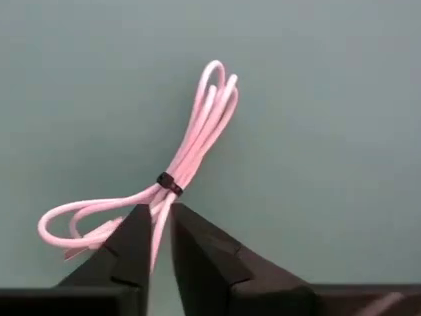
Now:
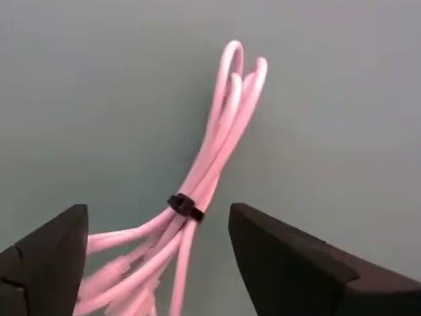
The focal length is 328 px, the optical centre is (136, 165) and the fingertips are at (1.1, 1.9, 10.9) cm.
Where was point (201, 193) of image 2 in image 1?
[180, 174]
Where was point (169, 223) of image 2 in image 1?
[155, 194]
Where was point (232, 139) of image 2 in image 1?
[206, 134]
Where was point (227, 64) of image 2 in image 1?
[206, 79]
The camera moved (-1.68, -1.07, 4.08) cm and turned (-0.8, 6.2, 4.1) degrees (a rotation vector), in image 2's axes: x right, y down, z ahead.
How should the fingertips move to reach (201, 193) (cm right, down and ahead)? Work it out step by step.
Same point in image 1: (180, 174)
Lens distortion: small
With the camera's turn undone = (180, 174) rotated by (0.8, -6.2, -4.1) degrees = (145, 167)
Parallax in x = 145 - 201 = -56 px
Pixels from centre = 145 - 136 = 9 px
Depth = (focal length * move right - pixels from centre * move ahead) / parallax = (328 * (-1.68) - 9 * 4.08) / (-56) = (-551.04 - 36.72) / (-56) = -587.76 / (-56) = 10.5 cm
Right of the camera = (x - centre x) * depth / focal length = (201 - 136) * 10.5 / 328 = 2.1 cm
Down from the camera = (y - centre y) * depth / focal length = (193 - 165) * 10.5 / 328 = 0.9 cm
From the fingertips = (right, down, depth) - fingertips = (2.1, 0.9, 10.5) - (1.1, 1.9, 10.9) = (1.0, -1.0, -0.4) cm
Would closing now pinch that exact spot? maybe
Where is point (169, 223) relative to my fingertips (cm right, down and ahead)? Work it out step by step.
Same point in image 1: (155, 194)
Lens distortion: small
With the camera's turn undone = (155, 194) rotated by (0.8, -6.2, -4.1) degrees = (121, 189)
Parallax in x = 121 - 169 = -48 px
Pixels from centre = 121 - 136 = -15 px
Depth = (focal length * move right - pixels from centre * move ahead) / parallax = (328 * (-1.68) - (-15) * 4.08) / (-48) = (-551.04 - (-61.2)) / (-48) = -489.84 / (-48) = 10.2 cm
Right of the camera = (x - centre x) * depth / focal length = (169 - 136) * 10.2 / 328 = 1.0 cm
Down from the camera = (y - centre y) * depth / focal length = (223 - 165) * 10.2 / 328 = 1.8 cm
From the fingertips = (right, down, depth) - fingertips = (1.0, 1.8, 10.2) - (1.1, 1.9, 10.9) = (-0.1, -0.1, -0.7) cm
Would closing now pinch that exact spot? yes
